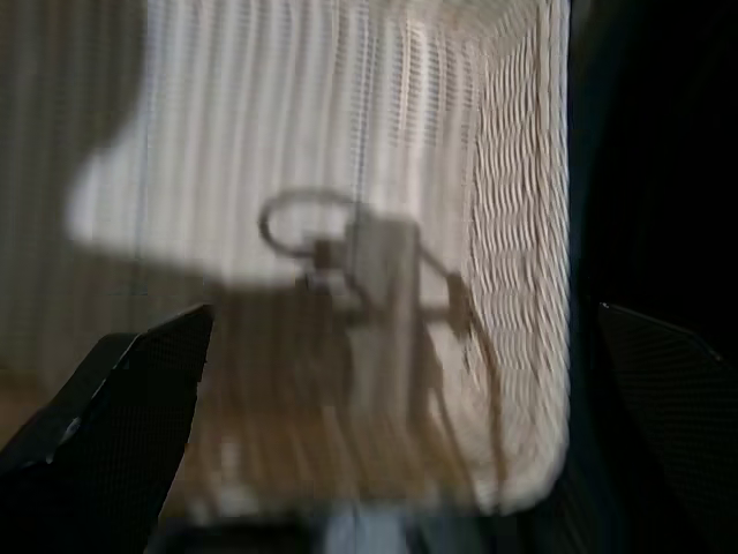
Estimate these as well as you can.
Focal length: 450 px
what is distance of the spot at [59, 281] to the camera 236 mm
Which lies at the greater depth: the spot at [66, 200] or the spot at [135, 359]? the spot at [66, 200]
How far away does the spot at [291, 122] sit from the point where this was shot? 265 mm
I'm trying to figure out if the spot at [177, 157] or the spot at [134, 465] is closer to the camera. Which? the spot at [134, 465]
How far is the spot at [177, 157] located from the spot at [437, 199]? 153 mm
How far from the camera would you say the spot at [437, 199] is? 279 mm
